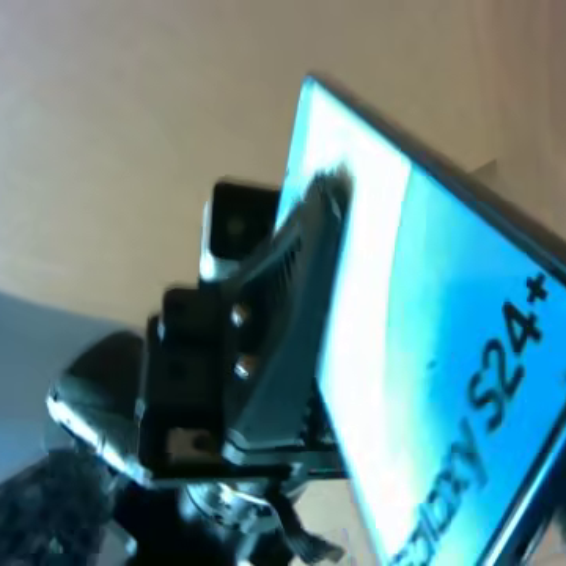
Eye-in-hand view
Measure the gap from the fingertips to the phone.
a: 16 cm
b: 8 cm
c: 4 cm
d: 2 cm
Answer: c
